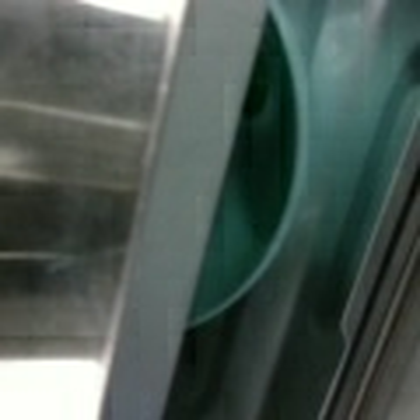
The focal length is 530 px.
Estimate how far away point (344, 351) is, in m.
0.187
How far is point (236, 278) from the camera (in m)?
0.160
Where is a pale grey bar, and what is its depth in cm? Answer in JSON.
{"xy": [176, 229], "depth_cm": 8.8}
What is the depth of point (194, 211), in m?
0.087
